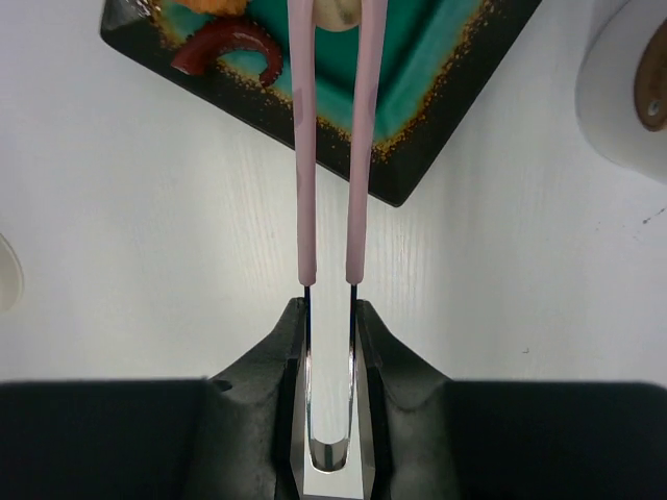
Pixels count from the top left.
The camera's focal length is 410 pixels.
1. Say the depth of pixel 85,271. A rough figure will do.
Around 13 inches
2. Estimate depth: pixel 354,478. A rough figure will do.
Around 16 inches
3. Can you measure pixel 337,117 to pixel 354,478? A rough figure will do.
Around 13 inches
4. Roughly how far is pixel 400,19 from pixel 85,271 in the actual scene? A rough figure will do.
Around 12 inches
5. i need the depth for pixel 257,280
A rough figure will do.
Around 12 inches
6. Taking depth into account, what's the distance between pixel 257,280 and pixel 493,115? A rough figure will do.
Around 8 inches
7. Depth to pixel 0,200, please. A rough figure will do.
Around 12 inches
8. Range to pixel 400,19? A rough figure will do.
Around 9 inches
